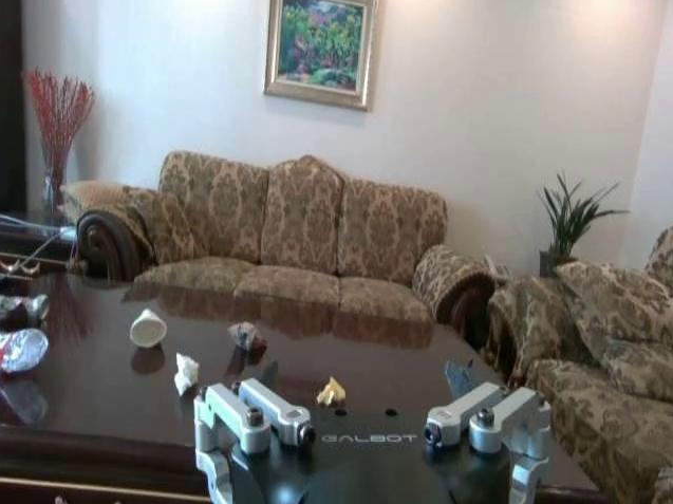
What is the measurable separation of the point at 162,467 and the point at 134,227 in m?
1.51

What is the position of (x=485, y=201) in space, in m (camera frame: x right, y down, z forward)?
(1.187, -0.304, 2.718)

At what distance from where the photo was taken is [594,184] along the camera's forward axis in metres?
2.71

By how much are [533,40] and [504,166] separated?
0.73m

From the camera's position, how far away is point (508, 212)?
8.943 feet

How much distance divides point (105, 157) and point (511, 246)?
3.24 meters

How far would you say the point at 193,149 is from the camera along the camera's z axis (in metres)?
2.66

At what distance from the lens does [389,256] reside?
7.794 feet

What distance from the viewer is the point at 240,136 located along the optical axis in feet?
8.73

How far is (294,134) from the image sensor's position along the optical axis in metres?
2.67

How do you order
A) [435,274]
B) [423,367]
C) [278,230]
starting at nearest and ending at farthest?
[423,367], [435,274], [278,230]

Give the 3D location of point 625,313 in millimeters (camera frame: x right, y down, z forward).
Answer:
(1136, 181, 1322)

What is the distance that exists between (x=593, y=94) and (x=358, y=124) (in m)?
1.84

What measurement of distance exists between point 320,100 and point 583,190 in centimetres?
216.0

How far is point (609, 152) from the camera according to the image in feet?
8.81

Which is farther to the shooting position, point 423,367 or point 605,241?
point 605,241

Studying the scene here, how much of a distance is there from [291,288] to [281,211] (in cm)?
67.4

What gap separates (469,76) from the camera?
2633 mm

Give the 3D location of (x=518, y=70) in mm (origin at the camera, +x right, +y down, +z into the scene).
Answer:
(1403, -1052, 2630)

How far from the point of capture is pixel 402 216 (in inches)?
94.32

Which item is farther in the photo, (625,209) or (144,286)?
(625,209)

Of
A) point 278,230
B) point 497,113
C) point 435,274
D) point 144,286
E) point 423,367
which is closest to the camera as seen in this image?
point 423,367
